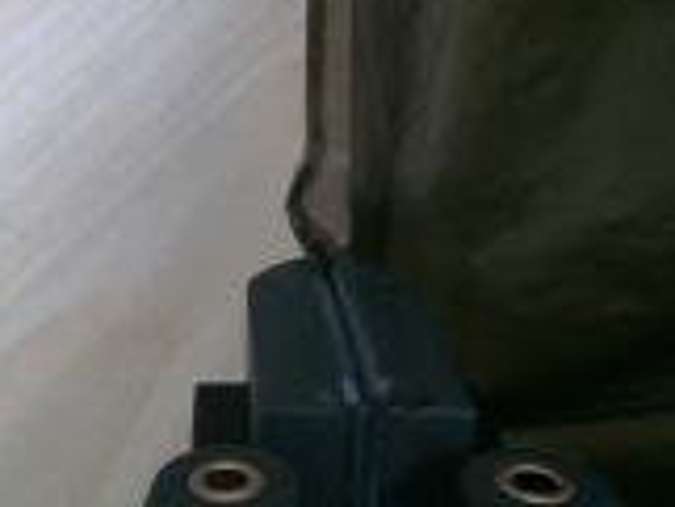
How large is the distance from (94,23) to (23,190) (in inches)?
1.80

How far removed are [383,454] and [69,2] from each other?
0.159 m

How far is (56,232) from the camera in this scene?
0.182 m

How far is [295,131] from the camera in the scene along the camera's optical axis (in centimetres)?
20.6

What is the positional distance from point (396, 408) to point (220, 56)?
14.4cm

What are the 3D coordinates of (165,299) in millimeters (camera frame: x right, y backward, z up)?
(-35, -183, -9)

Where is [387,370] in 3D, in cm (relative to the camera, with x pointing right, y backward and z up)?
(0.5, -8.8, -1.1)

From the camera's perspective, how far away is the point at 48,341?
173 millimetres

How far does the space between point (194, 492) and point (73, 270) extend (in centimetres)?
11.9

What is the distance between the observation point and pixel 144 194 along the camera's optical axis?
7.51 inches

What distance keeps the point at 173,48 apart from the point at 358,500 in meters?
0.148

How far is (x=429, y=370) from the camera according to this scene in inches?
3.49

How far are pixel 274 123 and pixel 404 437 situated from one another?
0.438 ft

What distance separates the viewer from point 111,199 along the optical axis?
18.9 cm

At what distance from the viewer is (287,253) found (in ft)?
0.636

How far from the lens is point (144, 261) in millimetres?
185

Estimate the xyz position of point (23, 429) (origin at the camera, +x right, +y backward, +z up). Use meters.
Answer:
(-0.059, -0.166, -0.033)

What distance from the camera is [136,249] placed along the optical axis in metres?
0.185
